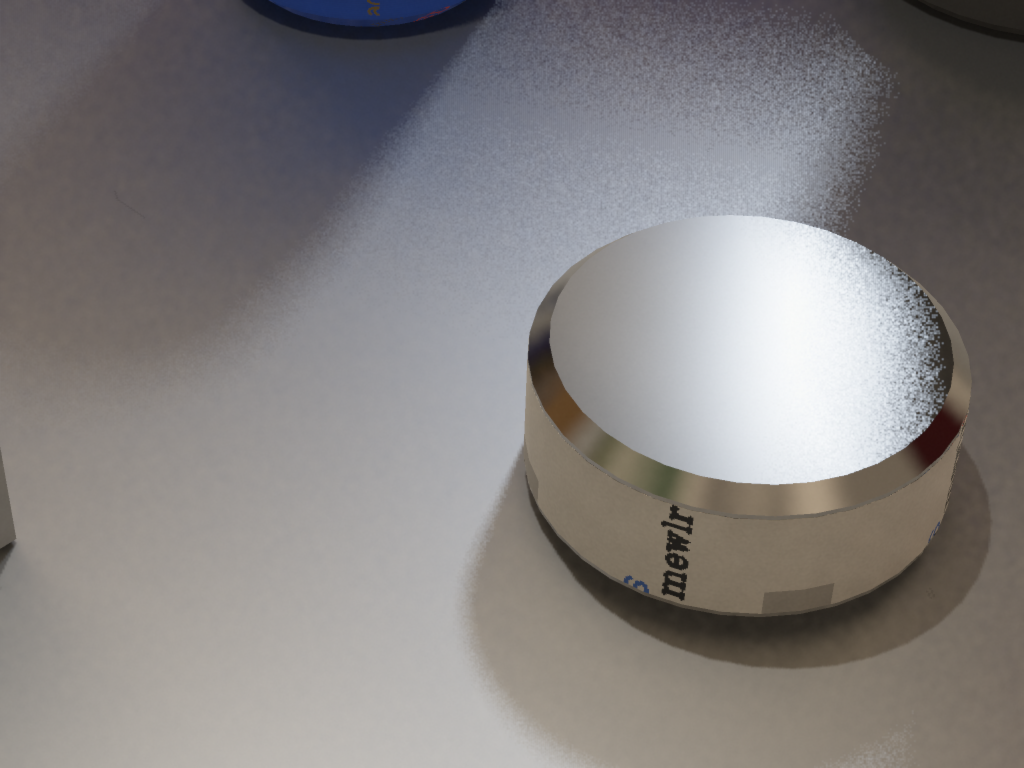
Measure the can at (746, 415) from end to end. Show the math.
True span ~ 8.2 cm
Edges: (525, 404), (964, 427)
Span in the image = sqrt((964 - 525)**2 + (427 - 404)**2) = 440 px
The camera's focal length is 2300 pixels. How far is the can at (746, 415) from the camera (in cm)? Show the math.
Depth = focal length * true span / span in the image = 2300 * 8.2 / 440 = 42.9 cm
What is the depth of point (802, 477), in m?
0.413
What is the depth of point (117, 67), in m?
0.560
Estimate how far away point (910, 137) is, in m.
0.547
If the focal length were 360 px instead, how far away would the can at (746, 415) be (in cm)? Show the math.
Depth = focal length * true span / span in the image = 360 * 8.2 / 440 = 6.7 cm
